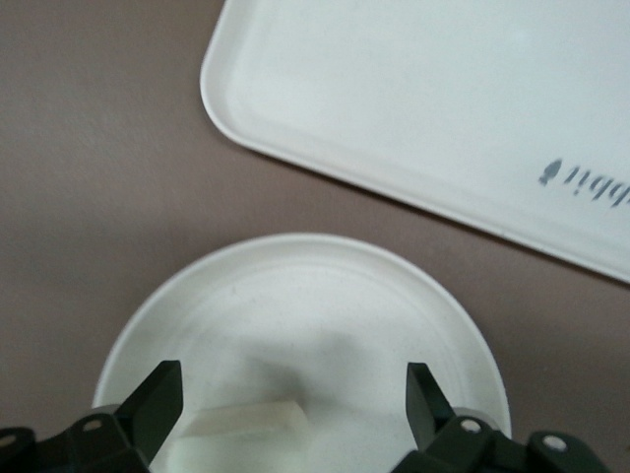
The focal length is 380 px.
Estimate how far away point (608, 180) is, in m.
0.20
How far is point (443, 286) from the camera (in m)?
0.21
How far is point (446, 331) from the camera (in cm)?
19.6
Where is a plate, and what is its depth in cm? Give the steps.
Pixel: (316, 320)
Opposite edges: (111, 352), (490, 353)
Size in pixels = sqrt((490 - 111)**2 + (353 - 352)**2) = 379 px
True size ~ 18.1 cm
Distance from the camera = focal length * true size / size in pixels = 380 * 18.1 / 379 = 18.1 cm
